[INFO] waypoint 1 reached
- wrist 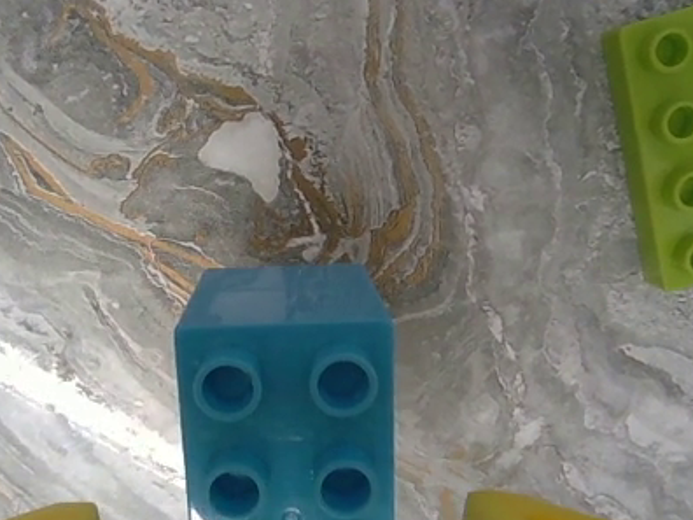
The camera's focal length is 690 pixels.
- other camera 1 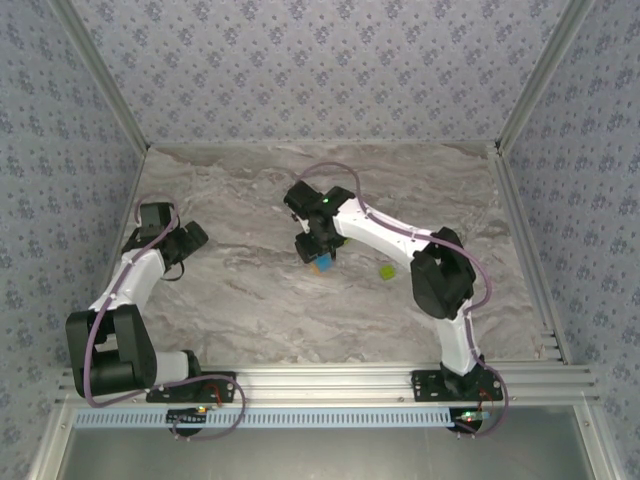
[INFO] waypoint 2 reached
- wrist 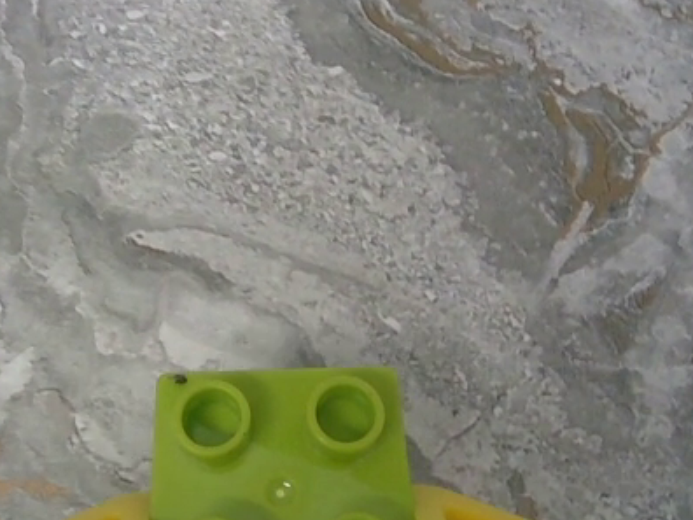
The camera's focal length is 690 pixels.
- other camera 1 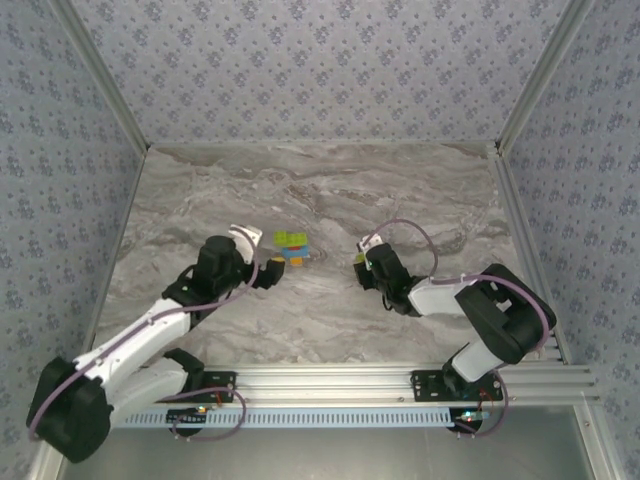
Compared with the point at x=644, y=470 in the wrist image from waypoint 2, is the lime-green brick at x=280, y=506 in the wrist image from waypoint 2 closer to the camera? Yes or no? yes
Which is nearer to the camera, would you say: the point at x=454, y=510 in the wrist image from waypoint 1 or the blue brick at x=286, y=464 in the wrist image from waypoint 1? blue brick at x=286, y=464 in the wrist image from waypoint 1
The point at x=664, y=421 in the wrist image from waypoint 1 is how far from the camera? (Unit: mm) 191
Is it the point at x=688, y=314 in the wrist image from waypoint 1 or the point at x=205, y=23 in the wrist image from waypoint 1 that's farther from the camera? point at x=688, y=314 in the wrist image from waypoint 1
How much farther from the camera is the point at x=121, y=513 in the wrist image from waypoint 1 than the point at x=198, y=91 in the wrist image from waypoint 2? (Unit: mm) 40
